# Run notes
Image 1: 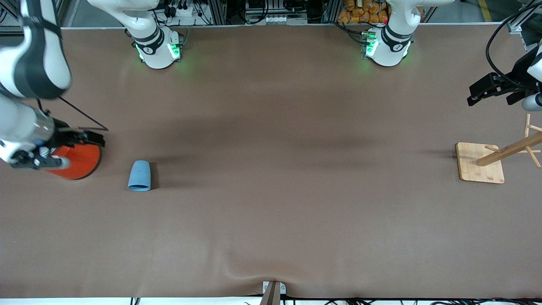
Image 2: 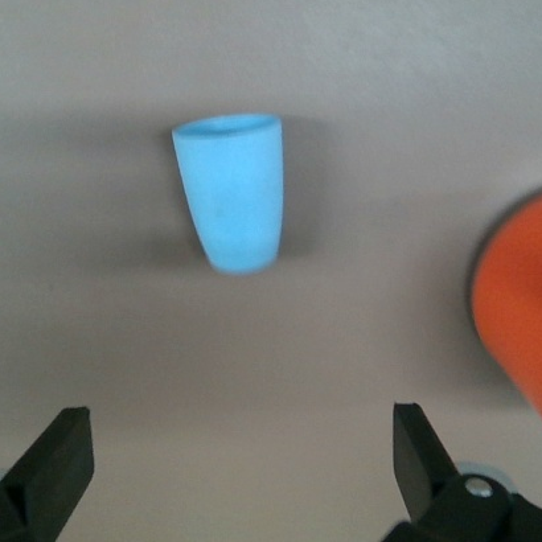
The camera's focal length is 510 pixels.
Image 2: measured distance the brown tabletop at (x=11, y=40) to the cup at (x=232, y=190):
211 millimetres
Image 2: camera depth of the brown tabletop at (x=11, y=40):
385 millimetres
